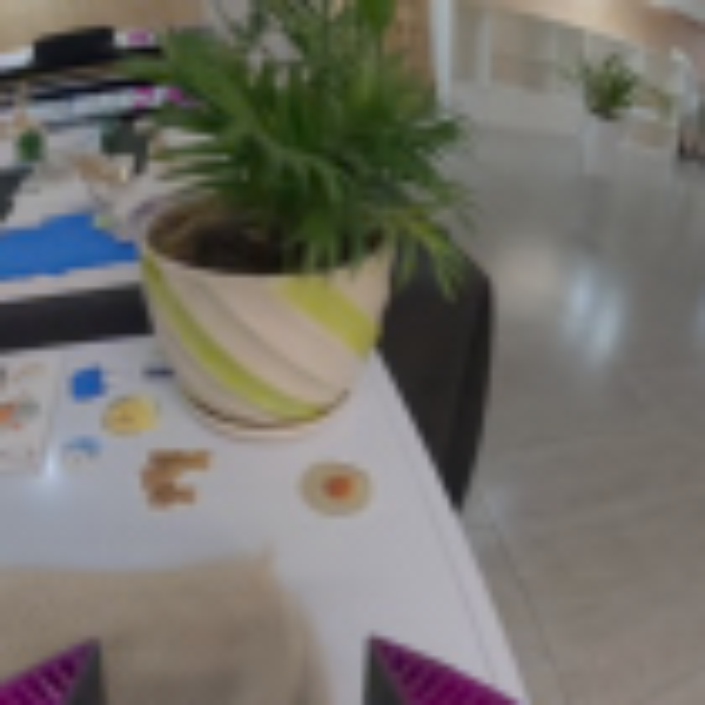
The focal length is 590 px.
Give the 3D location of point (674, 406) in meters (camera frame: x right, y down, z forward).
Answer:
(1.264, 0.159, 2.017)

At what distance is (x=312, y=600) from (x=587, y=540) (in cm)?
136.0

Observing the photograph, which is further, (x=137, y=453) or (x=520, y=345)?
(x=520, y=345)

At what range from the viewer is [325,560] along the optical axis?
1.156 ft

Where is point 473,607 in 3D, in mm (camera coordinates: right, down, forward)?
(79, 151, 331)

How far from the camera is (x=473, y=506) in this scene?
152.8 cm

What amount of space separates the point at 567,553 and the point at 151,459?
4.295 ft

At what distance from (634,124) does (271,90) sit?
276.65 inches

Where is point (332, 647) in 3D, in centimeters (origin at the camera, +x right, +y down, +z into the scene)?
(-0.6, 16.2, 29.7)

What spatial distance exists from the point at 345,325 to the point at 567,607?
1214 millimetres

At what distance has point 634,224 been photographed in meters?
3.76

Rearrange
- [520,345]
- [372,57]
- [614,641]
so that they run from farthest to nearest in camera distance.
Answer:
[520,345], [614,641], [372,57]

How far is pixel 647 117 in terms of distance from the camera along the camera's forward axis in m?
5.87

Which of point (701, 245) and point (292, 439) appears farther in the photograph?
point (701, 245)

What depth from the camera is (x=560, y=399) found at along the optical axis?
1970mm

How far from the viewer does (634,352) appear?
2.31 meters

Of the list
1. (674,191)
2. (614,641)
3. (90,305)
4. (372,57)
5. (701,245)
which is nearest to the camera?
(372,57)

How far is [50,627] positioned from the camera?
26.6 cm

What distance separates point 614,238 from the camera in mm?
3443

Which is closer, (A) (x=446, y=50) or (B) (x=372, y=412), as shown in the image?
(B) (x=372, y=412)

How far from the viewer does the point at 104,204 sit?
0.76 m

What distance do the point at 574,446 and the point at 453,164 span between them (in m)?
3.04

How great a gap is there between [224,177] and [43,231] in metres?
0.55
